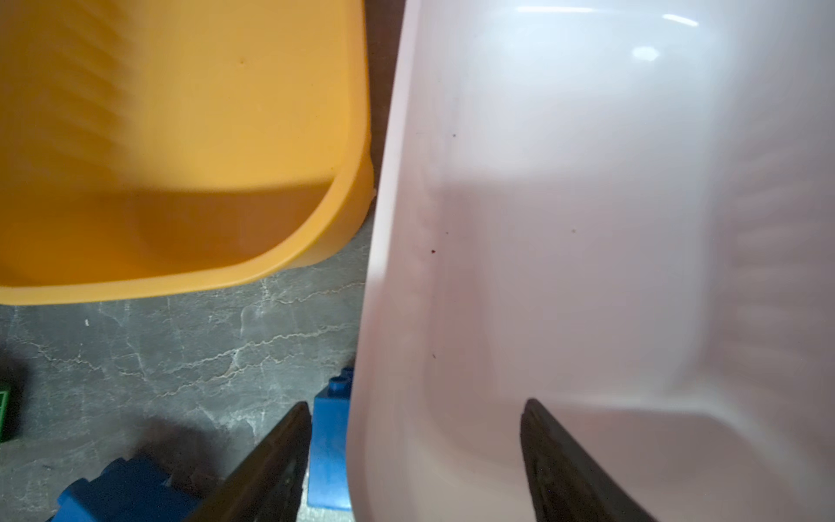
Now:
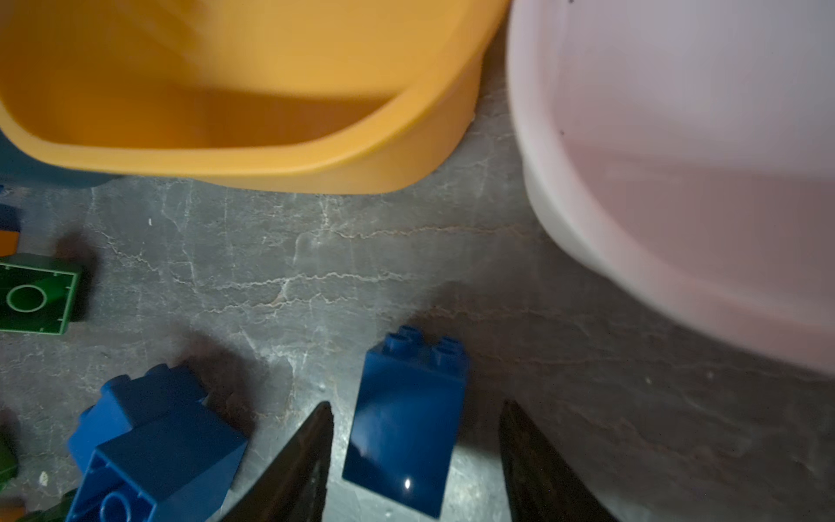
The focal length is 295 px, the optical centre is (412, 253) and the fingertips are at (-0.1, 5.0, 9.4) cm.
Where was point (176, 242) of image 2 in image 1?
[119, 337]
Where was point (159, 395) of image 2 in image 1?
[121, 489]
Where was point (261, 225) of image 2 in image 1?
[205, 306]
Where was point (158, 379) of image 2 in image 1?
[116, 475]
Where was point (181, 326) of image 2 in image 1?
[133, 417]
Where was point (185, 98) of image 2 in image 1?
[114, 204]
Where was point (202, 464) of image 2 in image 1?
out of view
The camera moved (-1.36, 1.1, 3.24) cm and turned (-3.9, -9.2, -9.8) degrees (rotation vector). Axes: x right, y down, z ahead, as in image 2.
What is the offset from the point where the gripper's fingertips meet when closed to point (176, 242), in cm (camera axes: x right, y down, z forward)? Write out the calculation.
In image 1: (119, 337)
Lens distortion: small, but non-square pixels can throw off triangulation
Estimated depth ≈ 15.2 cm
Right of the camera = (x - centre x) * depth / focal length = (176 - 412) * 15.2 / 295 = -12.2 cm
Down from the camera = (y - centre y) * depth / focal length = (242 - 253) * 15.2 / 295 = -0.6 cm
From the fingertips = (right, down, depth) - fingertips = (-12.2, -0.6, 15.2) - (-0.1, 5.0, 9.4) = (-12.1, -5.6, 5.8) cm
Would closing now pinch that exact spot? no
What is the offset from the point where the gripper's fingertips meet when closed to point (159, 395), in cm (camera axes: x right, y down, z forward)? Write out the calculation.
In image 1: (121, 489)
Lens distortion: small
With the camera's turn undone = (121, 489) rotated by (3.9, 9.2, 9.8) degrees = (185, 391)
Parallax in x = 185 - 159 = 26 px
Pixels from centre = 185 - 412 = -227 px
Depth = (focal length * move right - pixels from centre * move ahead) / parallax = (295 * (-1.36) - (-227) * 3.24) / 26 = (-401.2 - (-735.48)) / 26 = 334.28 / 26 = 12.9 cm
Right of the camera ≈ -11.1 cm
Down from the camera ≈ 5.8 cm
From the fingertips = (right, down, depth) - fingertips = (-11.1, 5.8, 12.9) - (-0.1, 5.0, 9.4) = (-11.0, 0.8, 3.5) cm
Would closing now pinch that exact spot? no
